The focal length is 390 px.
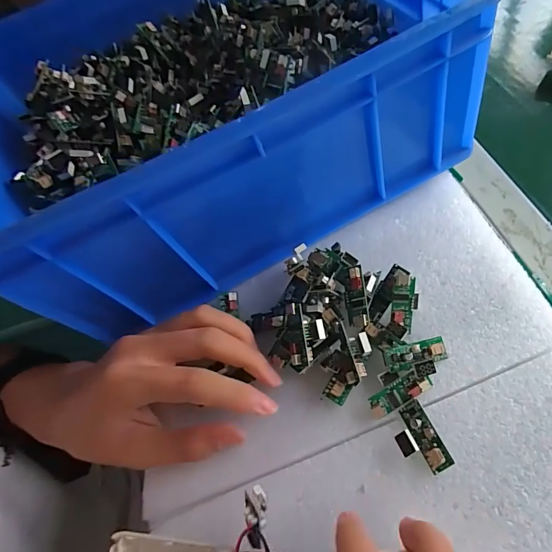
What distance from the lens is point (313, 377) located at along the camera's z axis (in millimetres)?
251

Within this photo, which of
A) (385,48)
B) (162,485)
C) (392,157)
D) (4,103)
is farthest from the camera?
(4,103)

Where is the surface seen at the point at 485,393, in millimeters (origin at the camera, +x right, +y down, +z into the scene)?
(124, 69, 214)

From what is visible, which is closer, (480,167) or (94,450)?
(94,450)

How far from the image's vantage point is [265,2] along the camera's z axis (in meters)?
0.35

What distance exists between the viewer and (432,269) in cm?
26.3

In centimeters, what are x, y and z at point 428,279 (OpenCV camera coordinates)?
(10.9, 0.2, 26.0)

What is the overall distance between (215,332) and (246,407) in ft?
0.16

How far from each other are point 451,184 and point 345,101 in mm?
127

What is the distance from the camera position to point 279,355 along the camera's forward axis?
0.26m

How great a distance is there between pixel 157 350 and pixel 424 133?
24.0 centimetres

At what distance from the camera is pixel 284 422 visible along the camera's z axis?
0.25m

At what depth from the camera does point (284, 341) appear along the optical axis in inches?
10.26

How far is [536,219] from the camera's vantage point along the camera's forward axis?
288 mm

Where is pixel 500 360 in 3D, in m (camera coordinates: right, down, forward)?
(0.138, 0.051, 0.219)

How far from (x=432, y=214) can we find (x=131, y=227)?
0.20 metres

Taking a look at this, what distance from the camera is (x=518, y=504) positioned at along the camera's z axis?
7.37 inches

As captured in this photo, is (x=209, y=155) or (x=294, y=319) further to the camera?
(x=294, y=319)

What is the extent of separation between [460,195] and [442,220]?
26mm

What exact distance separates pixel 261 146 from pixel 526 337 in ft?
0.64

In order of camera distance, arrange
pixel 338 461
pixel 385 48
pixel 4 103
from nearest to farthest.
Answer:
pixel 385 48, pixel 338 461, pixel 4 103

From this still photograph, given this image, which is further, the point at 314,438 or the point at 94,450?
the point at 94,450

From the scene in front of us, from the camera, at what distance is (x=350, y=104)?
0.709 ft
